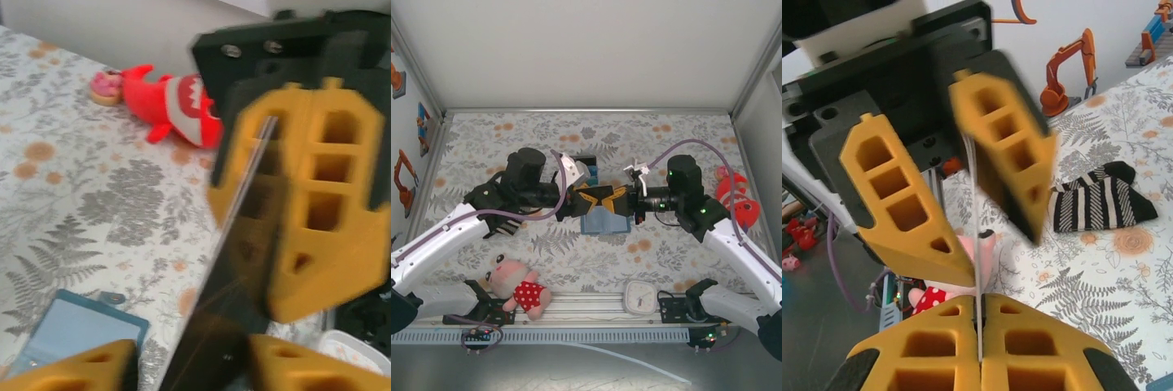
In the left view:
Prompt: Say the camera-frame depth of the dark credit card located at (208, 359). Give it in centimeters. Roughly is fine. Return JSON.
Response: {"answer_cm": 8}

